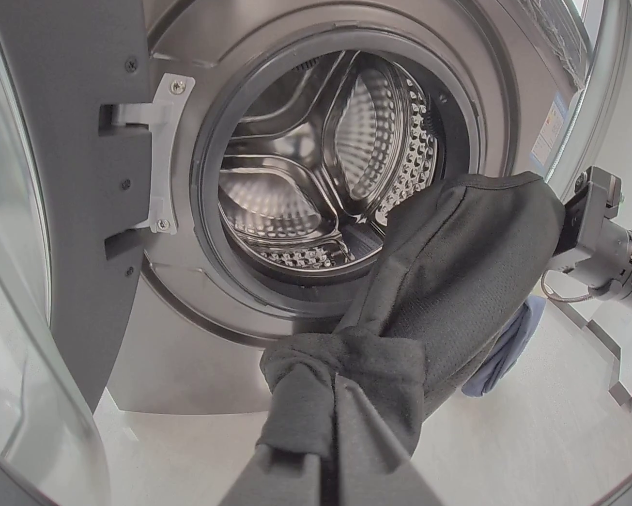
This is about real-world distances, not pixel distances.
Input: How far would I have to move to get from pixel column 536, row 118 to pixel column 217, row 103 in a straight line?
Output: Approx. 38.5 centimeters.
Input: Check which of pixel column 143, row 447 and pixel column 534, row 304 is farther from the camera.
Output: Pixel column 534, row 304.
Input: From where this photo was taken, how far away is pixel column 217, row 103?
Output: Approx. 16.0 centimeters.
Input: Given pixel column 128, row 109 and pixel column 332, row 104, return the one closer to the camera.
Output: Pixel column 128, row 109.
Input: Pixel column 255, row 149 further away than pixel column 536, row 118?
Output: Yes.
